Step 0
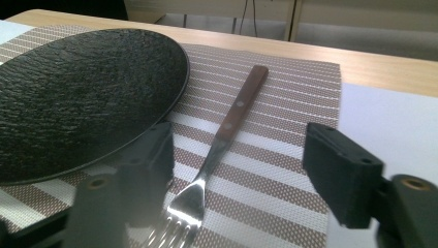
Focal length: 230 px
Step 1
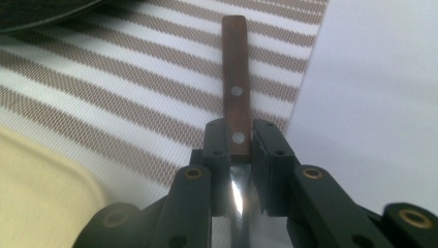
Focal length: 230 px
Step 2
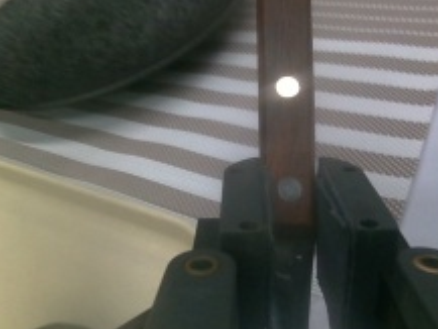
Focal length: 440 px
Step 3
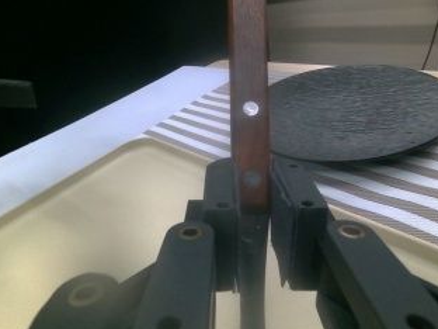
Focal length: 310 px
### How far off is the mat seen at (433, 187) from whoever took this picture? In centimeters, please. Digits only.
22.1

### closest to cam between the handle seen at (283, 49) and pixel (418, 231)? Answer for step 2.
handle seen at (283, 49)

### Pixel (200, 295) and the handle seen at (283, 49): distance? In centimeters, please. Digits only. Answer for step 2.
5.5

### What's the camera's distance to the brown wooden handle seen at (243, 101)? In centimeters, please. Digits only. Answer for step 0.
19.4

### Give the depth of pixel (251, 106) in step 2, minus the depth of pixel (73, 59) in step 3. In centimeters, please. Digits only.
-48.8

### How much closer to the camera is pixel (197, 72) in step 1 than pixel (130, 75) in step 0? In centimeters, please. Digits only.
9.4

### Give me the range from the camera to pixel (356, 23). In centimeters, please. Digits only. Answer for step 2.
25.6

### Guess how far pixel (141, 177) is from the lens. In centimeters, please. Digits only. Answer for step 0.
7.0

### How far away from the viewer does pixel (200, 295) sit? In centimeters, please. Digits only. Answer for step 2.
6.3

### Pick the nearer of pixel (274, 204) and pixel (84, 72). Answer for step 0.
pixel (274, 204)

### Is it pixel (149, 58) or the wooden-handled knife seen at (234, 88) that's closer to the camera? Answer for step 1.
wooden-handled knife seen at (234, 88)

